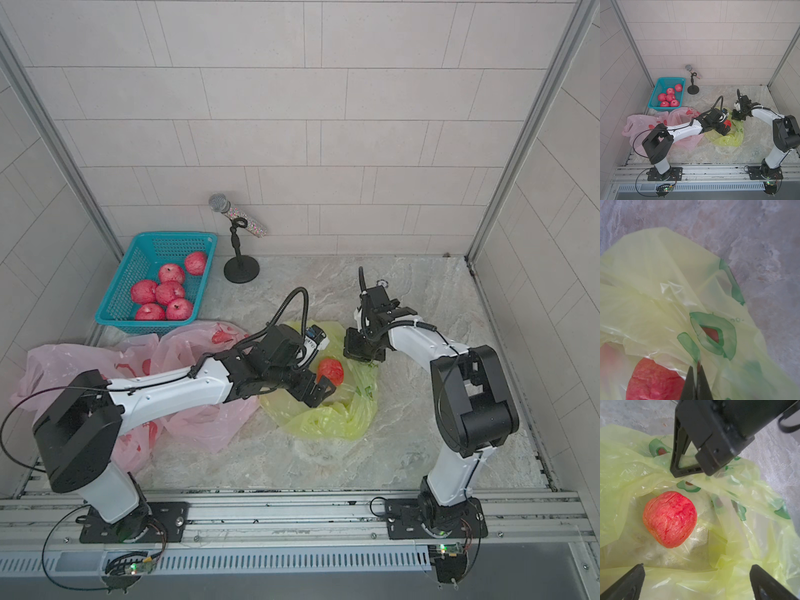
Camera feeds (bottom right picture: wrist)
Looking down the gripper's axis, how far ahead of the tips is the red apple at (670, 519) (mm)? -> 49mm
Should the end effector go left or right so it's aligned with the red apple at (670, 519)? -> left
